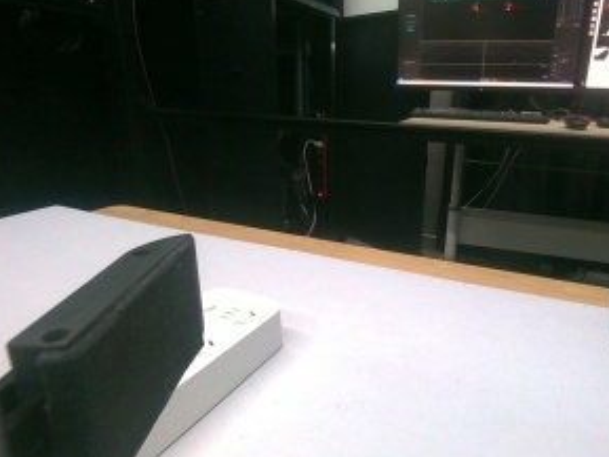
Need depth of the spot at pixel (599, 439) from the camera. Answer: Approx. 24.3 centimeters.
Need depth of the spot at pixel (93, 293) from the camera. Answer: Approx. 7.3 centimeters.
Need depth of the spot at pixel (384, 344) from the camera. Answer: Approx. 34.6 centimeters.
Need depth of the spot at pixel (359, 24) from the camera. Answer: Approx. 215.7 centimeters.
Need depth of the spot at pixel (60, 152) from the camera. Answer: Approx. 130.5 centimeters.
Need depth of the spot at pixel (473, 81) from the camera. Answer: Approx. 162.9 centimeters.
